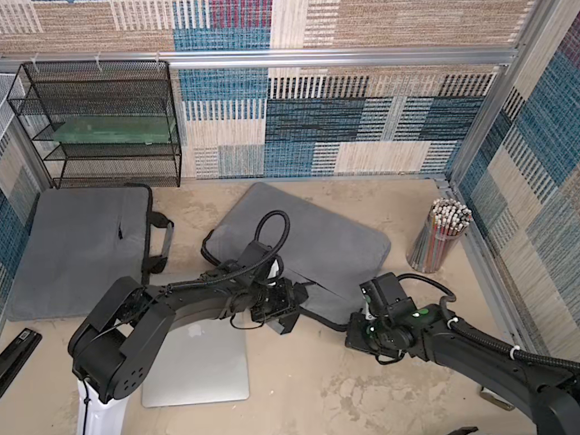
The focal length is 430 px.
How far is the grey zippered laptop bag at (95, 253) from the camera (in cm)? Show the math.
Edge pixels: (20, 253), (170, 253)
Physical size ≈ 38.0 cm
Apparent size = 170 - 20 = 150 px
Distance from the camera = focal length · physical size / apparent size = 430 · 38.0 / 150 = 108.9 cm
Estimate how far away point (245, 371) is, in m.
0.876
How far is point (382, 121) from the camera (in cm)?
113.8
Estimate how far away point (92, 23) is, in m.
0.903
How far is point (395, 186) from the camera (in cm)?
123.1
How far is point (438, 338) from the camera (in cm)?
60.0
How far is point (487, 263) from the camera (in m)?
1.107
